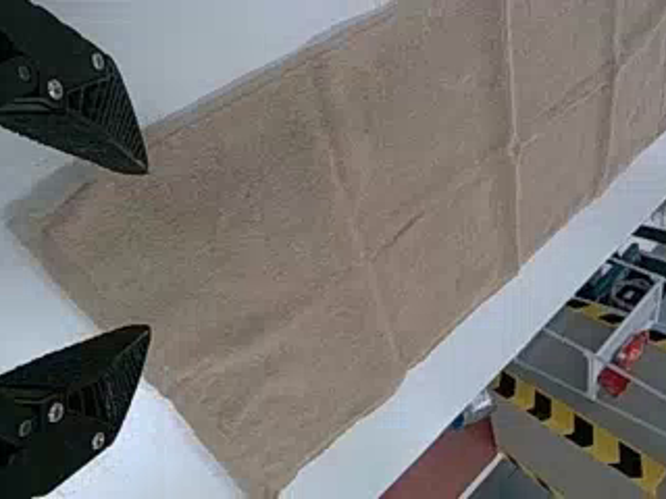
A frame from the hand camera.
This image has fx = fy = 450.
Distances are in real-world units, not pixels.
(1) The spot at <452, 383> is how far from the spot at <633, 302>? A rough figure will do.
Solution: 239 centimeters.
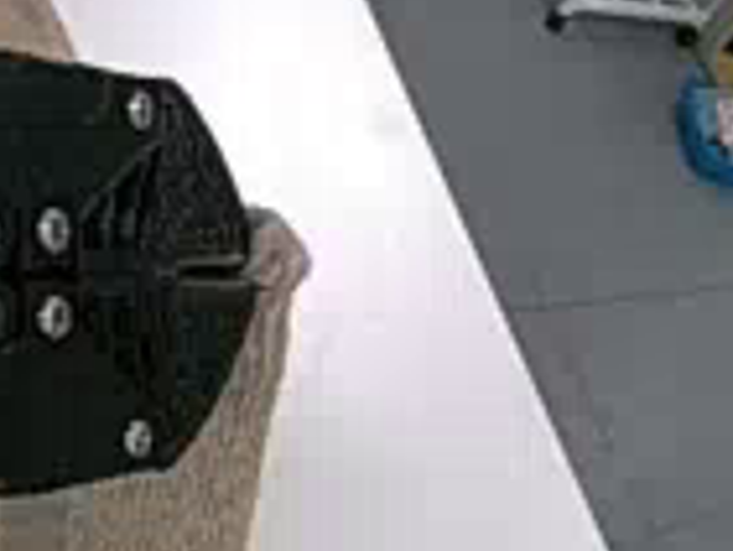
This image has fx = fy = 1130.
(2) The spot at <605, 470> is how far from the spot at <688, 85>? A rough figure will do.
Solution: 96 centimeters.
